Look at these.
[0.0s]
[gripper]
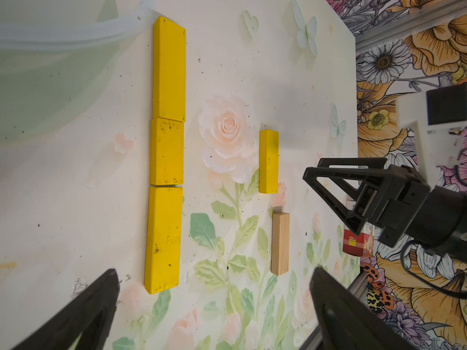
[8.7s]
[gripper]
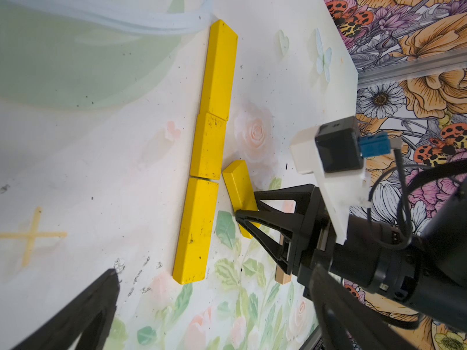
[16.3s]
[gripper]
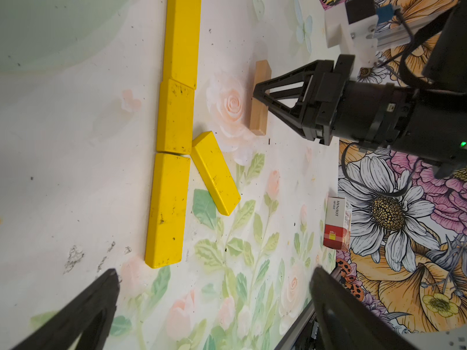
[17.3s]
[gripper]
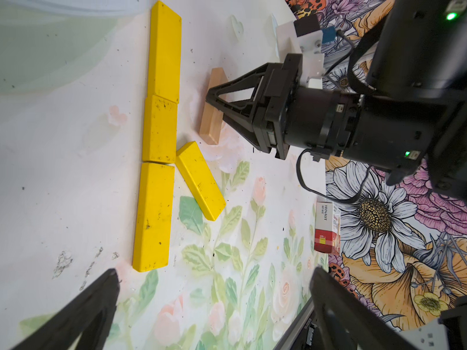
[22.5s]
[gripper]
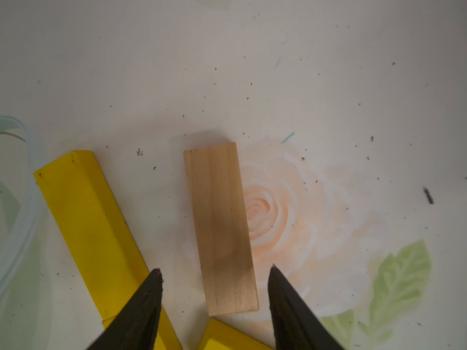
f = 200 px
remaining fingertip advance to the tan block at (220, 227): 2.0 cm.
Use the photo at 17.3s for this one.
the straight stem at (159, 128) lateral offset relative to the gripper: Left 5.4 cm.
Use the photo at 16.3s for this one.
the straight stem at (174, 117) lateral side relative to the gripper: Left.
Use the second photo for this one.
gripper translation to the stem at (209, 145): Left 0.7 cm; up 2.2 cm; forward 11.7 cm.
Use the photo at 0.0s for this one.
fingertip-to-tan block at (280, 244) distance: 23.8 cm.
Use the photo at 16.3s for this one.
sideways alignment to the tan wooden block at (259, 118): Right 5.6 cm.
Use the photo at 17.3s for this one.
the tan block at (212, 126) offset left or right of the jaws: Left 0.6 cm.
